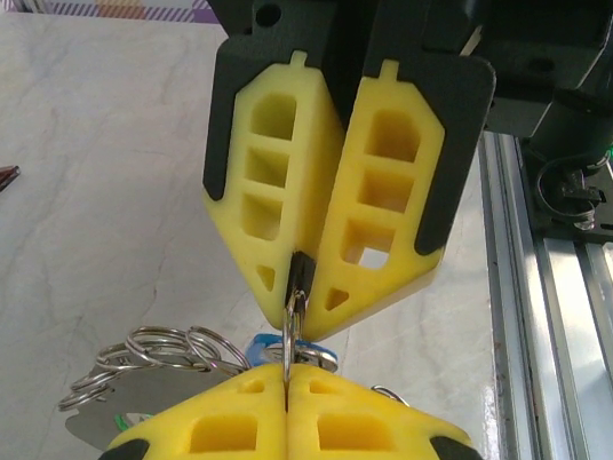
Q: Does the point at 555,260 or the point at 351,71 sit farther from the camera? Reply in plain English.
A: As for the point at 555,260 and the point at 351,71, the farther away is the point at 555,260.
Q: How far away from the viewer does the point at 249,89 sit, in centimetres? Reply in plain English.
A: The point at 249,89 appears at a camera distance of 10.2 centimetres.
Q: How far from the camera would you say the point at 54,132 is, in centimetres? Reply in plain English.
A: In this image, the depth of the point at 54,132 is roughly 46.0 centimetres.
